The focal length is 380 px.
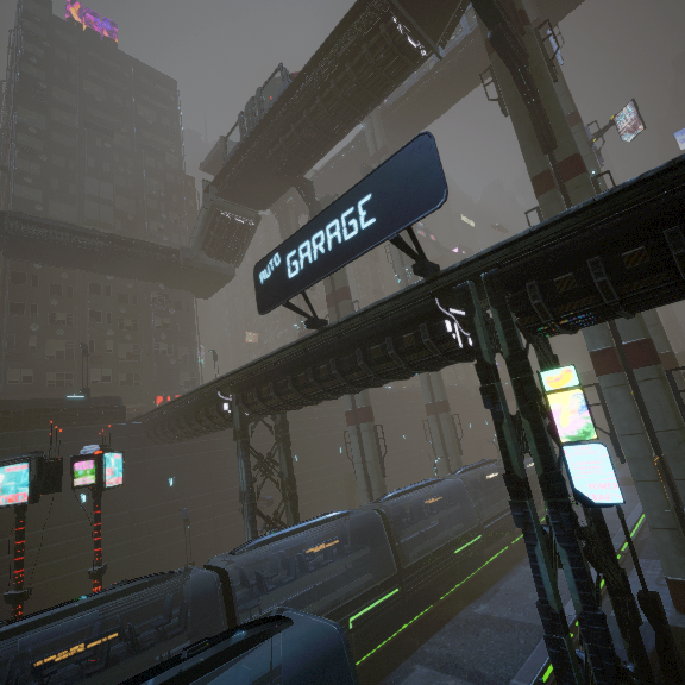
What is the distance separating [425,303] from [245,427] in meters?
12.0

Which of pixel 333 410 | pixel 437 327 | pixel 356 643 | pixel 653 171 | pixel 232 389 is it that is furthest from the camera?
pixel 333 410

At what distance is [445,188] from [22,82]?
51568 millimetres

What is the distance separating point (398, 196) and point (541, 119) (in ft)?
47.2

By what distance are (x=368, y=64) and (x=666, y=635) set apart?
27.3 metres

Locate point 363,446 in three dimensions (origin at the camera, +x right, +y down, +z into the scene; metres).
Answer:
(1.38, 7.16, 26.13)

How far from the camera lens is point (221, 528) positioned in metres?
29.7

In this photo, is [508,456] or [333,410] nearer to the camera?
[508,456]

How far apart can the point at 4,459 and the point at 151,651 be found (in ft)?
29.6

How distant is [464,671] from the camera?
14.9 m

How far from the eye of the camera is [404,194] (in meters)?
9.44

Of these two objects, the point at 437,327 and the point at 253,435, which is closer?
the point at 437,327

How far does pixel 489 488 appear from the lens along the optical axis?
26.4 m

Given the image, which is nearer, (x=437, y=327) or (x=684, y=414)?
(x=437, y=327)

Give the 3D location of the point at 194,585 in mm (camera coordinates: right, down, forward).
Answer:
(-5228, 8569, 13150)

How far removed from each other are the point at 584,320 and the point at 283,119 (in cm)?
2343

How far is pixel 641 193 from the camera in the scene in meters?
8.08

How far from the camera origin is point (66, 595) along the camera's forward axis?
22211 mm

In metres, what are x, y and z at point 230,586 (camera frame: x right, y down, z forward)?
(-3.73, 8.07, 12.37)

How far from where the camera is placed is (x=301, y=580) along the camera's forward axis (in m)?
14.1

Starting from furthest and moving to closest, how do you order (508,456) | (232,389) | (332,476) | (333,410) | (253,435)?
(333,410) → (332,476) → (253,435) → (232,389) → (508,456)

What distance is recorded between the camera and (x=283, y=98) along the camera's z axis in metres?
24.6

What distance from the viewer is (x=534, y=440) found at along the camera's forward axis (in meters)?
9.63
